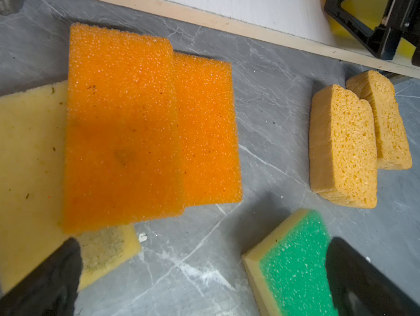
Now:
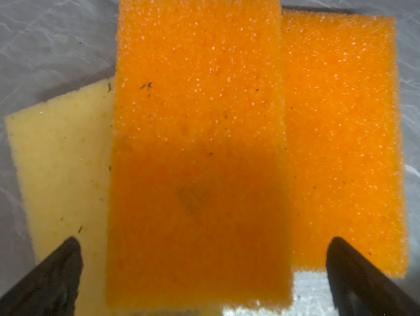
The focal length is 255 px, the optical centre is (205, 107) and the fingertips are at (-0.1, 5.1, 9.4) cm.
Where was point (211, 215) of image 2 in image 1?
[136, 165]
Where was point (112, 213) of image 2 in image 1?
[68, 168]
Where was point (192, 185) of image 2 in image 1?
[123, 148]
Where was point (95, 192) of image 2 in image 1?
[41, 167]
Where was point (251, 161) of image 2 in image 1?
[159, 133]
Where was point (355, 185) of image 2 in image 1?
[215, 153]
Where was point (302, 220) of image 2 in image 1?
[187, 175]
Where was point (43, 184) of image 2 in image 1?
out of view
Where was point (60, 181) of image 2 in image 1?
[8, 160]
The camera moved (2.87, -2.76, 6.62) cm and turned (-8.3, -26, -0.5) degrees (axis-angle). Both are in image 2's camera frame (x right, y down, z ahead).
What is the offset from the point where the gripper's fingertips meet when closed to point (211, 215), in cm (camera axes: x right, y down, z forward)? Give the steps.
Match in image 1: (136, 165)
Lens distortion: small
With the camera's turn undone = (136, 165) rotated by (8.3, 26, 0.5) degrees = (254, 126)
Parallax in y = 126 - 215 = -89 px
Pixels from centre = 126 - 107 = 19 px
Depth = (focal length * move down - pixels from centre * move ahead) / parallax = (255 * (-2.76) - 19 * 6.62) / (-89) = (-703.8 - 125.78) / (-89) = -829.58 / (-89) = 9.3 cm
Right of the camera ≈ 0.2 cm
Down from the camera ≈ 3.7 cm
Offset = (right, down, depth) - fingertips = (0.2, 3.7, 9.3) - (-0.1, 5.1, 9.4) = (0.3, -1.4, -0.1) cm
If I closed now, would that point be between the fingertips? maybe
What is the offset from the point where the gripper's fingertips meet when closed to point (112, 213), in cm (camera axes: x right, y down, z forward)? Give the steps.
Match in image 1: (68, 168)
Lens distortion: small
With the camera's turn undone = (68, 168) rotated by (8.3, 26, 0.5) degrees = (196, 124)
Parallax in y = 124 - 213 = -89 px
Pixels from centre = 124 - 107 = 17 px
Depth = (focal length * move down - pixels from centre * move ahead) / parallax = (255 * (-2.76) - 17 * 6.62) / (-89) = (-703.8 - 112.54) / (-89) = -816.34 / (-89) = 9.2 cm
Right of the camera ≈ -3.3 cm
Down from the camera ≈ 3.5 cm
Offset = (right, down, depth) - fingertips = (-3.3, 3.5, 9.2) - (-0.1, 5.1, 9.4) = (-3.2, -1.6, -0.2) cm
If I closed now, would that point be between the fingertips? maybe
